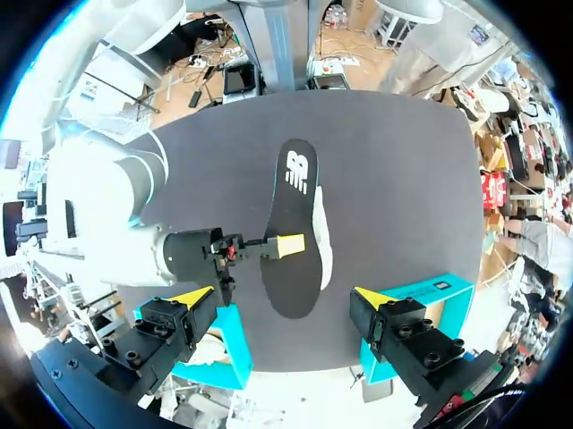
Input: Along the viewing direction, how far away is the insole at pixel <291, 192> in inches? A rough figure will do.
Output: about 10 inches
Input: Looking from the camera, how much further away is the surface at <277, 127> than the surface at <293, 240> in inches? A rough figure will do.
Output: about 10 inches
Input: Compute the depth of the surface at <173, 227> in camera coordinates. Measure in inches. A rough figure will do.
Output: about 22 inches
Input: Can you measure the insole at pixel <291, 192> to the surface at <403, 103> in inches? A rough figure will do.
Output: about 23 inches
